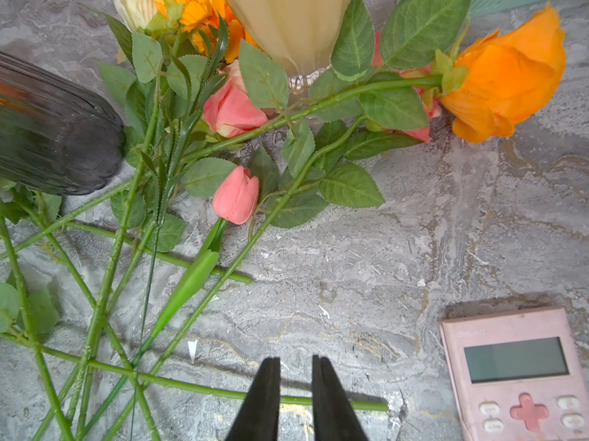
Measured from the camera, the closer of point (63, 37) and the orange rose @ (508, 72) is the orange rose @ (508, 72).
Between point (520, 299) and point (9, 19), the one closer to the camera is point (520, 299).
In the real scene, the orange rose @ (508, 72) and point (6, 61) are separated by 12.7 inches, point to point.
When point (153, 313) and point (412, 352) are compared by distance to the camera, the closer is point (412, 352).
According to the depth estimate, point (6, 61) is 7.0 inches from the camera.
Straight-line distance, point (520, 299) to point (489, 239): 1.8 inches.
